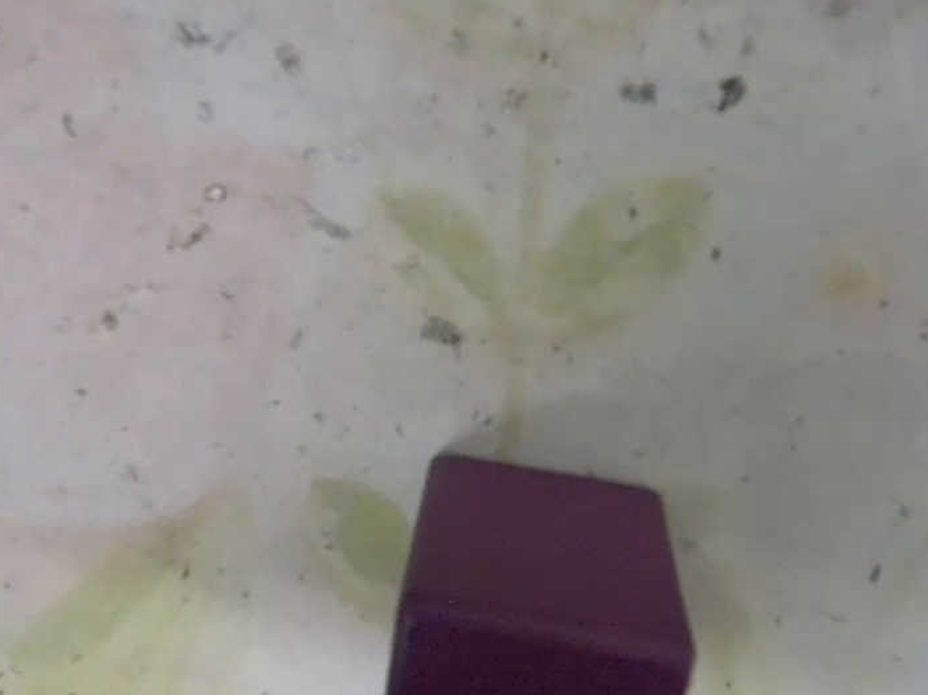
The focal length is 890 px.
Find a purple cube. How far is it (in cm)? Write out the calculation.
Position in the image: (543, 654)
Endpoints: (393, 644), (684, 694)
Apparent size = √((684 − 393)² + (694 − 644)²) = 295 px
Real size ≈ 2.9 cm
Depth = focal length × real size ÷ apparent size = 890 × 2.9 ÷ 295 = 8.7 cm
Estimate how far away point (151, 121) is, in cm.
10.3
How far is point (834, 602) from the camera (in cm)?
11.8
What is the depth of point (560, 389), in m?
0.111
